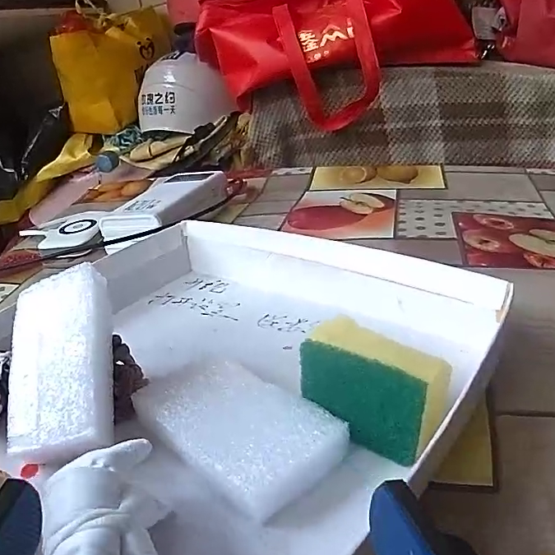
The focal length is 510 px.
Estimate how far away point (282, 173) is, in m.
0.604
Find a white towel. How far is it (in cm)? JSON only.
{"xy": [98, 552], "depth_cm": 14.0}
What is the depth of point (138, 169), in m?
0.862
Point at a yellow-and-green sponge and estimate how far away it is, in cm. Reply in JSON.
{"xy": [390, 391], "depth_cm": 18.4}
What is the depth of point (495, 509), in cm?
16.7
